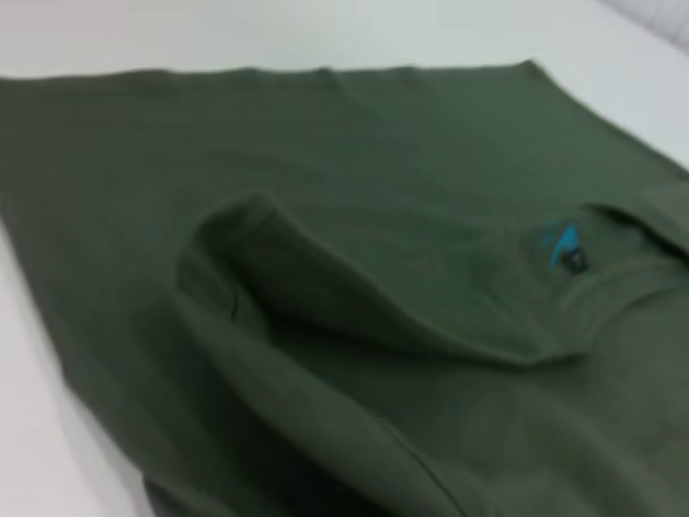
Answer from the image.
[INFO] the point at (415, 85) range from camera: 56.5 centimeters
[INFO] the point at (410, 196) range from camera: 42.6 centimeters
[INFO] the point at (641, 320) range from camera: 38.5 centimeters
[INFO] the point at (286, 184) range from camera: 40.0 centimeters
[INFO] the point at (559, 198) range from camera: 47.6 centimeters
[INFO] the point at (618, 392) range from camera: 33.2 centimeters
